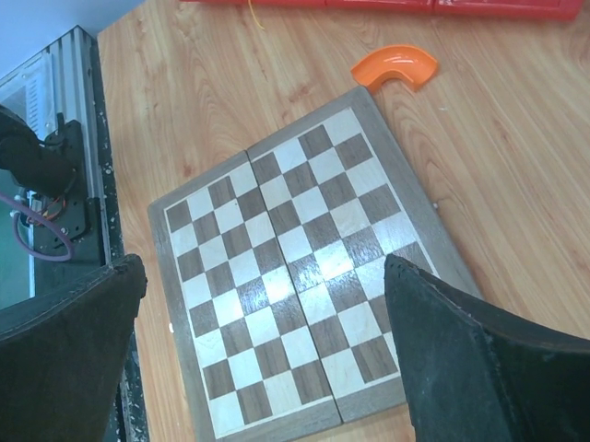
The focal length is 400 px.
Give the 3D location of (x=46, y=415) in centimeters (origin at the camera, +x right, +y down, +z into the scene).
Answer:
(-5.5, 4.3, 8.4)

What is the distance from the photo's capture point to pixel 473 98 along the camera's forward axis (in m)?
0.39

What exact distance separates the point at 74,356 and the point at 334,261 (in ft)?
0.94

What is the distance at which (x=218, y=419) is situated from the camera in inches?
14.43

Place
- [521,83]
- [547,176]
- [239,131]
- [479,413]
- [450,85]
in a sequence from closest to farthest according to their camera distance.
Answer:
[479,413], [547,176], [521,83], [450,85], [239,131]

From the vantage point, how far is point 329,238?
377 mm

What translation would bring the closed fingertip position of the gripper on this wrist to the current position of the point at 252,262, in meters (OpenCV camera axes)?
(-0.030, 0.025, 0.250)

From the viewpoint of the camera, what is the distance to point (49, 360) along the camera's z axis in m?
0.09

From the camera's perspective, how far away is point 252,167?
43.2 cm

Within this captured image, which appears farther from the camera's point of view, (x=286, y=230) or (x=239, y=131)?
(x=239, y=131)

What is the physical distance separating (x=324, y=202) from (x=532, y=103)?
0.21 meters

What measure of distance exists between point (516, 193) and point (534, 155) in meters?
0.04

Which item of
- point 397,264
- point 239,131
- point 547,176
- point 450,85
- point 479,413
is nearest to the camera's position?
point 479,413

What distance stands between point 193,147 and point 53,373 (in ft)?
1.45

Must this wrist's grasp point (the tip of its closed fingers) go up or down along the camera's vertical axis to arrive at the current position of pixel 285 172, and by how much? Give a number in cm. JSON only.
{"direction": "up", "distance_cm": 6.8}

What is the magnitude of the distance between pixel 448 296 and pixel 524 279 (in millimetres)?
277

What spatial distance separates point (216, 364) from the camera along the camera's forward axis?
1.256 ft

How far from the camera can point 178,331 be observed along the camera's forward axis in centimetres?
40.9

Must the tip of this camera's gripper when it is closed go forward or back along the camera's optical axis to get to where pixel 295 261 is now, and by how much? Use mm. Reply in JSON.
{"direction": "forward", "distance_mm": 233}

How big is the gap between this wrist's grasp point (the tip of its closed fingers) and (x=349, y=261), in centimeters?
22.4

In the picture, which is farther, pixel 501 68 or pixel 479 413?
pixel 501 68

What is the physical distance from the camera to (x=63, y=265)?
0.52 metres

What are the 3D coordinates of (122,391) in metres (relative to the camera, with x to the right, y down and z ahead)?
(-0.201, 0.198, 0.447)

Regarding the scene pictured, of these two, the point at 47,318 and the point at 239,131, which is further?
the point at 239,131

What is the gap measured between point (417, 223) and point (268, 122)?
21.8 cm

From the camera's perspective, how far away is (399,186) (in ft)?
1.21

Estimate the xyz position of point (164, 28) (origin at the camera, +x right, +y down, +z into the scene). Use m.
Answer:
(-0.201, -0.297, 0.594)
